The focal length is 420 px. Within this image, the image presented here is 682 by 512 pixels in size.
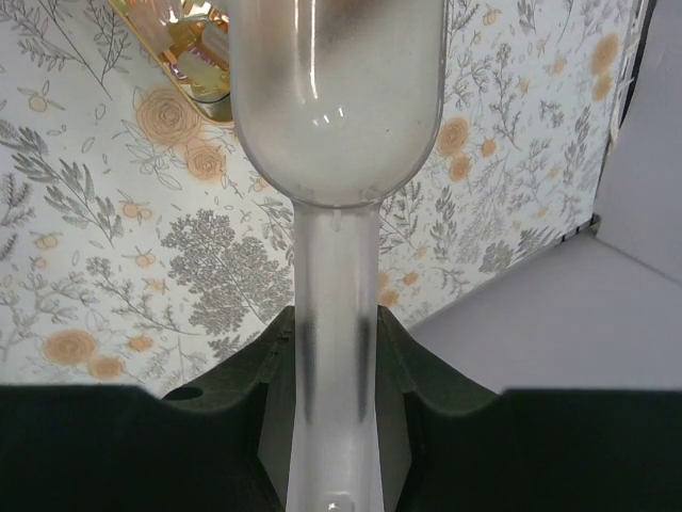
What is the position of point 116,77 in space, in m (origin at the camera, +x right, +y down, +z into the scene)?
(-0.145, -0.118, 0.268)

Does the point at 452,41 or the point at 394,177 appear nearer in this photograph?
the point at 394,177

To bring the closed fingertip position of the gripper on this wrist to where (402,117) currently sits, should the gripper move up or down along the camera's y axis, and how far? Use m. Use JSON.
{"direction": "up", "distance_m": 0.054}

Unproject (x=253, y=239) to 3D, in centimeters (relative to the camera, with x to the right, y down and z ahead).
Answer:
(-8.1, -1.9, 38.2)

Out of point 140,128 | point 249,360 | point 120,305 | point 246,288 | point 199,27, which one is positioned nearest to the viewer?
point 249,360

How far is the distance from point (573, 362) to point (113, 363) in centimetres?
53.2

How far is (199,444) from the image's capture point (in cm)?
4.8

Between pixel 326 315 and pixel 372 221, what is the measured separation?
29 millimetres

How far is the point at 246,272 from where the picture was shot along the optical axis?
40.0 centimetres

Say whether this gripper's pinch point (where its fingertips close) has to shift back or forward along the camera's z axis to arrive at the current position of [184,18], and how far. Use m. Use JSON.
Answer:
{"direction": "forward", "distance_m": 0.105}

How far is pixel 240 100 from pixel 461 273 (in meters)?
0.494

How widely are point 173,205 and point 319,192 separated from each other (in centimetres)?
26.1

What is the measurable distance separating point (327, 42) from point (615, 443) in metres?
0.090

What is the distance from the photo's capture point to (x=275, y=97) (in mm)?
97

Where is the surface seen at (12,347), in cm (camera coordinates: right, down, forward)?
(-26.7, 7.0, 33.6)

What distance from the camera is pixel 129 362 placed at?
396 millimetres

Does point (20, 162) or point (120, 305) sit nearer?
point (20, 162)

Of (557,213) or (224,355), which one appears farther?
(557,213)

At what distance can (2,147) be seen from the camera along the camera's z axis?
0.262 m

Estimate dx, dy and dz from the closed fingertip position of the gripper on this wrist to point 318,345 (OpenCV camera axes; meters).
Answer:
(-0.005, 0.005, -0.028)

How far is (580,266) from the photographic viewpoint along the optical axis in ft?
2.082

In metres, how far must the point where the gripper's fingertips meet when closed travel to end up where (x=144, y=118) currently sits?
0.227

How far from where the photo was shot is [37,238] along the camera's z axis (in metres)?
0.300

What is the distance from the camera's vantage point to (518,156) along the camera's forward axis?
478 millimetres

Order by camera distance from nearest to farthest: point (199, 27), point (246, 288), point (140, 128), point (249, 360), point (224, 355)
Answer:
point (249, 360), point (199, 27), point (140, 128), point (246, 288), point (224, 355)

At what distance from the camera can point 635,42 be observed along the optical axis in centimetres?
46.9

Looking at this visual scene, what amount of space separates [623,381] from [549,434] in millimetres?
588
